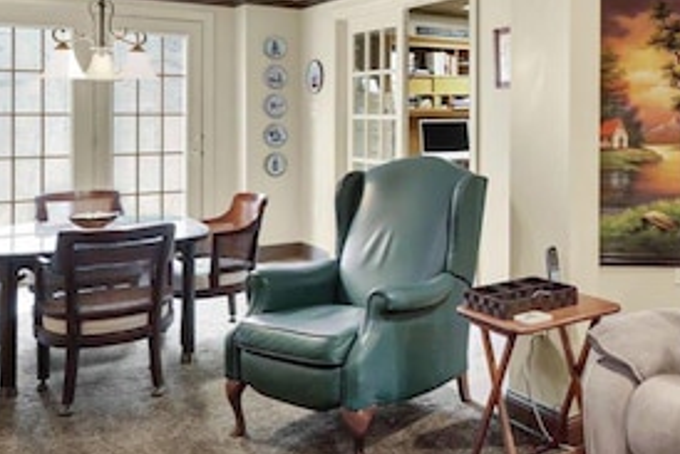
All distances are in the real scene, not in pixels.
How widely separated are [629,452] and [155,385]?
7.85 feet

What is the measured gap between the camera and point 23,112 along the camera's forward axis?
6.70 meters

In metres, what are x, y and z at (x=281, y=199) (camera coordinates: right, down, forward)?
(-0.48, -0.27, 7.41)

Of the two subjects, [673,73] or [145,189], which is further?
[145,189]

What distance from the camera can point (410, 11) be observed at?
18.6ft

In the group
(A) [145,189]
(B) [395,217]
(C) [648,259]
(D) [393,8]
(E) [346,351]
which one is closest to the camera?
(E) [346,351]

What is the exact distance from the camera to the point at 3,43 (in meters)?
6.58

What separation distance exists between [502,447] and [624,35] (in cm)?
246

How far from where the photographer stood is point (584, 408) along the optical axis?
2.59 m

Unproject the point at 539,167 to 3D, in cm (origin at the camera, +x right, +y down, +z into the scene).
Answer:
(84, -25, 324)

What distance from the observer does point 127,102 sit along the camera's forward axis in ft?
23.0

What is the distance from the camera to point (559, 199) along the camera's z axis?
3144mm

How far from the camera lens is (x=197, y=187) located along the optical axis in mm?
7358

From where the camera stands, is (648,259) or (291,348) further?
(648,259)

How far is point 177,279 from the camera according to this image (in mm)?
4809

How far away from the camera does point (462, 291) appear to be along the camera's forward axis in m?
3.32

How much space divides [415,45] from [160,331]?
9.28ft

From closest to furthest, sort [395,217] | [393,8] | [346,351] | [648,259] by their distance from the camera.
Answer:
[346,351], [395,217], [648,259], [393,8]

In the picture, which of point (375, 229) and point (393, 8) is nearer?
point (375, 229)

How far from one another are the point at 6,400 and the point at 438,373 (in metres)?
2.04

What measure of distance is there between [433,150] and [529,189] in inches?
96.1

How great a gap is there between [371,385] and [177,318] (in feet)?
8.89

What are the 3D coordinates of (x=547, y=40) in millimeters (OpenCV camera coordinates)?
(863, -778, 3147)
